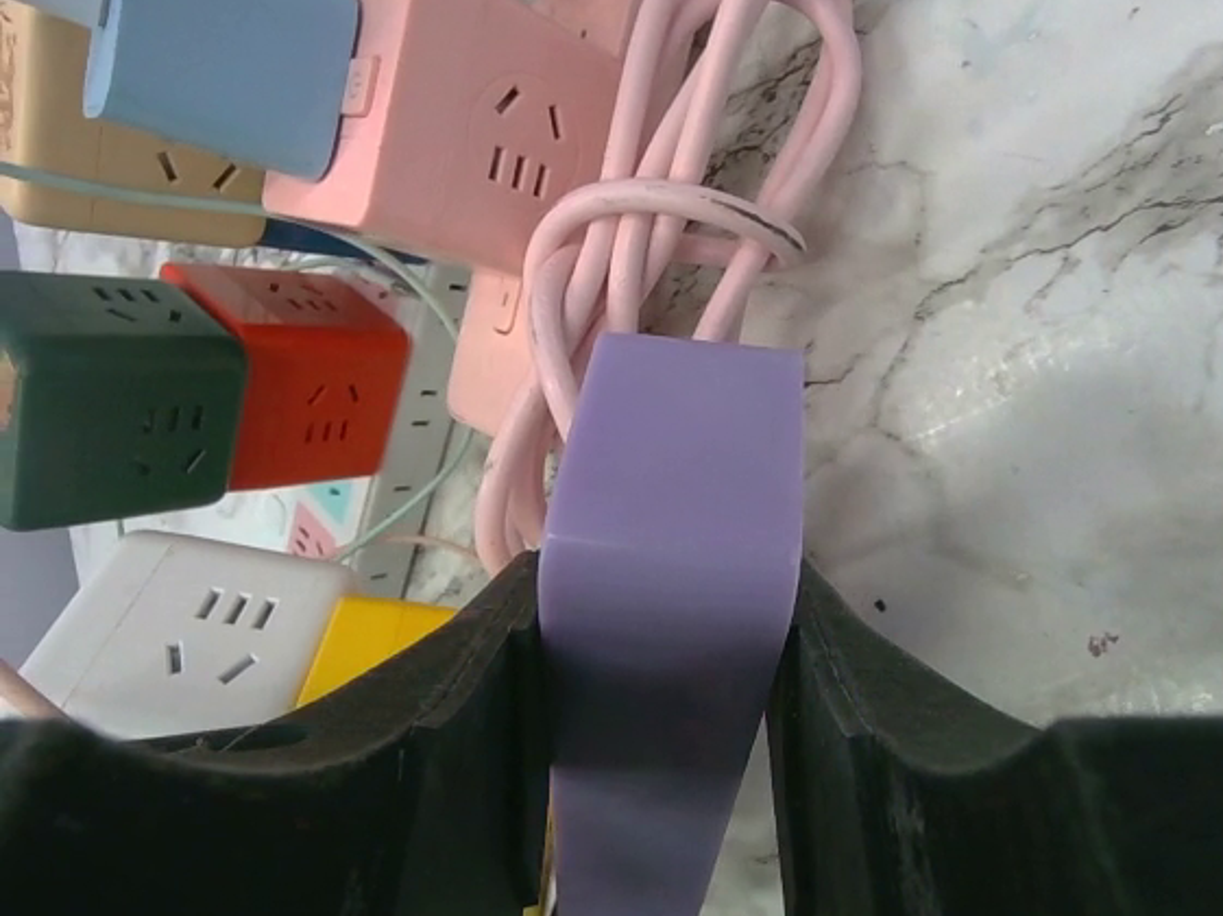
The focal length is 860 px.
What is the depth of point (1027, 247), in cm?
19.9
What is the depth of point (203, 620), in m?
0.190
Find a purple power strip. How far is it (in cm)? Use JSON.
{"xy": [676, 522], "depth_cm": 10.2}
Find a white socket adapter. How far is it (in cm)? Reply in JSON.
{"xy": [197, 633], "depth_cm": 18.8}
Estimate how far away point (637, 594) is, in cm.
10.2
